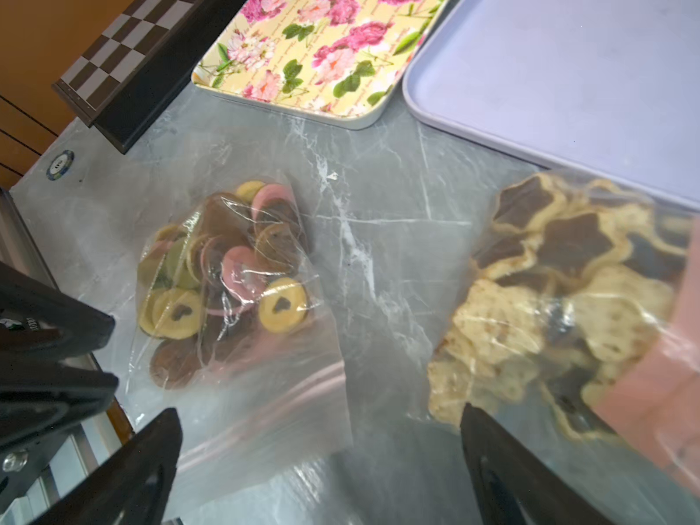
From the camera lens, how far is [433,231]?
0.170 metres

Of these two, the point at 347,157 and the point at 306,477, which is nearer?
the point at 306,477

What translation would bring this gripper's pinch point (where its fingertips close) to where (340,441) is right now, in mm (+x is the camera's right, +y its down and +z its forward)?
(4, 32, 48)

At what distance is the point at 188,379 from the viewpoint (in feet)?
0.543

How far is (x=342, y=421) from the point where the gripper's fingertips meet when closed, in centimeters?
5.6

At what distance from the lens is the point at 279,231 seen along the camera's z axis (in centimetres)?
16.8

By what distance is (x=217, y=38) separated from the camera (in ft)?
1.011

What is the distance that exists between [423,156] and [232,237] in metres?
0.127

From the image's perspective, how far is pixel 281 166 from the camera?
0.724 feet

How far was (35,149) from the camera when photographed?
1.270 ft

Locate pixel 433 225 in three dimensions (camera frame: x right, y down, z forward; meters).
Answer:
(0.046, -0.020, 0.172)

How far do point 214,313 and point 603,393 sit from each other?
0.568ft

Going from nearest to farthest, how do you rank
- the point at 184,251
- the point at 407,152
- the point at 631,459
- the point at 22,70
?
1. the point at 631,459
2. the point at 184,251
3. the point at 407,152
4. the point at 22,70

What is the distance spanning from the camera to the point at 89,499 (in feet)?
0.189

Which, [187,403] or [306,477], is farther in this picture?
[187,403]

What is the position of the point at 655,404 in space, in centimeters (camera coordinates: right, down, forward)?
(9.7, 4.2, 10.6)

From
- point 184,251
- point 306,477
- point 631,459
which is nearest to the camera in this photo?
point 631,459

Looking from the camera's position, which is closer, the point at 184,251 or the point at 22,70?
the point at 184,251

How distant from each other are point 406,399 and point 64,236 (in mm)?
346

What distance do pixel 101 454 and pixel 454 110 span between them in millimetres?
303

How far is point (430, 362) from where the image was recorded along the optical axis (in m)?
0.135

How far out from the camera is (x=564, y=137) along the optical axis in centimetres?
16.9

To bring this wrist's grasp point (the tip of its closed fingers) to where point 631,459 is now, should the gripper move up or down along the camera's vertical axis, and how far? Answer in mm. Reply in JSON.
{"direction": "down", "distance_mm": 19}

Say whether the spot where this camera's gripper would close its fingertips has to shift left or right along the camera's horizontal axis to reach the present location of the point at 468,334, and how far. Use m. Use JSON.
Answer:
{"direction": "right", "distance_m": 0.057}

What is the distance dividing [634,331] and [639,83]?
138 millimetres

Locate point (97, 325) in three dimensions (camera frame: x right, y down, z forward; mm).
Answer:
(-99, 23, 106)

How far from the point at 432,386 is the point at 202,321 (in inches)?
4.89
